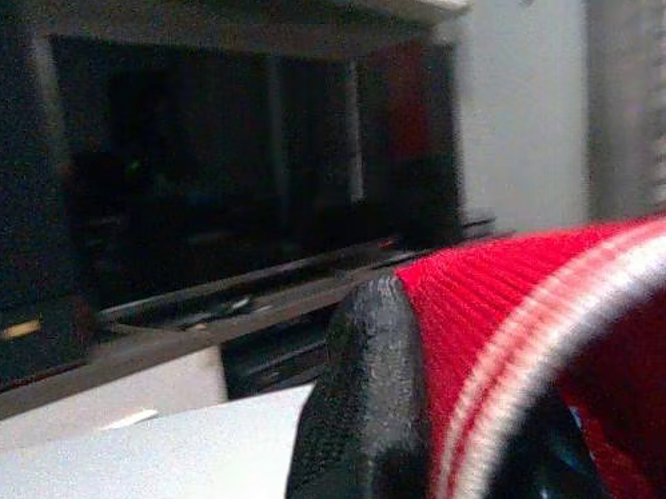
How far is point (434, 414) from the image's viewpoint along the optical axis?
5.8 centimetres

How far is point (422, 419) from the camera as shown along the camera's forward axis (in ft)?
0.19

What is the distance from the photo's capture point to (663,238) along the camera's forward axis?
55 millimetres

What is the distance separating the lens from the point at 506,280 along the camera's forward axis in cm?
6.0

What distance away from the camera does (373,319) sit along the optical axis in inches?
2.71

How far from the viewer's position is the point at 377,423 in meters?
0.06

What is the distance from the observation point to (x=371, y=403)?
58mm

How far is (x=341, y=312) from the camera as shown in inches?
3.04

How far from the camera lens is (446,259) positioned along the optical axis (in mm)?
80
